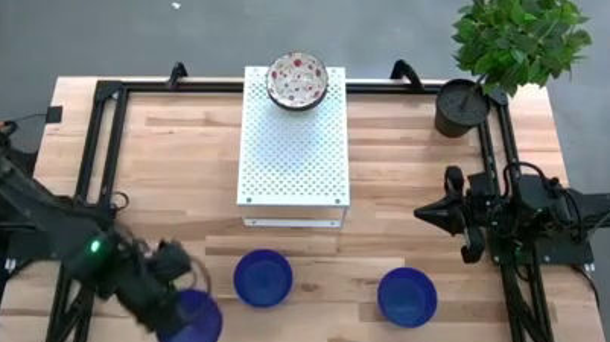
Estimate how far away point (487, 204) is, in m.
0.807
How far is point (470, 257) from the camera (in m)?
0.822
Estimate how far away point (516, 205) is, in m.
0.820
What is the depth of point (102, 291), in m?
0.655
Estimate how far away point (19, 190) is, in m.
0.640
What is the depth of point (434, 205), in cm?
87.9
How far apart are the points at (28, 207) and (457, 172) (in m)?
0.714
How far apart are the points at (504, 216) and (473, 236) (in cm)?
9.1
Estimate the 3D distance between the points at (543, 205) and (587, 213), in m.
0.141
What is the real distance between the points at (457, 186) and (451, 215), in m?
0.087
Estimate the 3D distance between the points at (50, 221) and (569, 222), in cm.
84.1
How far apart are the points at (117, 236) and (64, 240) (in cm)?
6.7
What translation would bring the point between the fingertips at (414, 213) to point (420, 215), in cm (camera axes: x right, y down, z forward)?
1.0, 0.2, -0.6
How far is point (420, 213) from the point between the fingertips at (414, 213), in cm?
1.2
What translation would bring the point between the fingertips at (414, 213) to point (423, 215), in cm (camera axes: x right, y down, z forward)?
1.4, 0.2, -0.8
